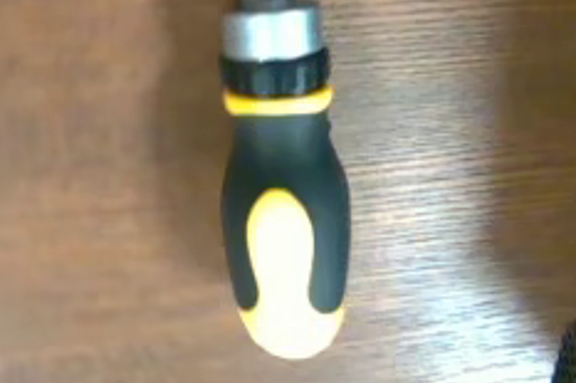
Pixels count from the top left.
Query: Find the true width of the yellow-and-black screwdriver handle. In inches, please.
Result: 1.1
